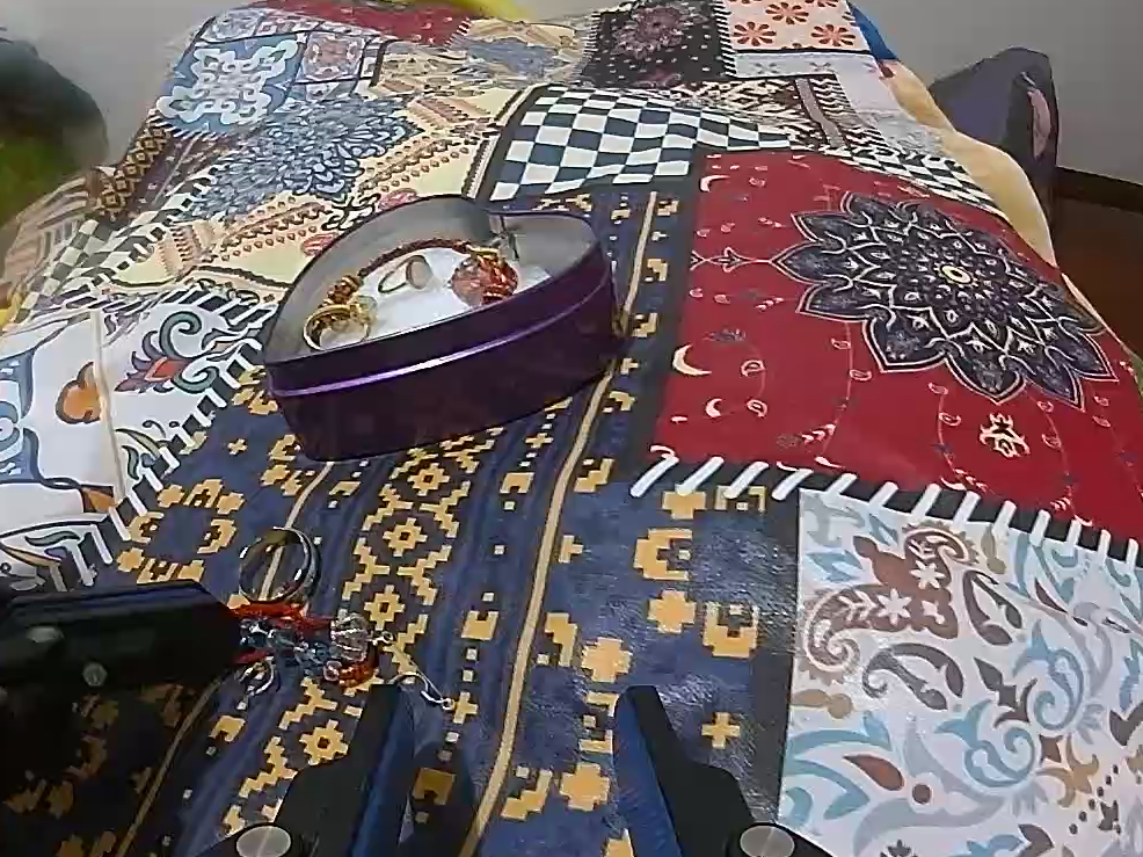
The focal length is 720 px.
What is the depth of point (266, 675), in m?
0.15
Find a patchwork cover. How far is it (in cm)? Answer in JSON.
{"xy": [933, 322], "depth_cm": 17.7}
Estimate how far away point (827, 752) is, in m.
0.11
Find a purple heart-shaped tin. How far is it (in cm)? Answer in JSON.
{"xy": [454, 379], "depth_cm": 18.0}
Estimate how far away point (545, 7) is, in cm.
112.6
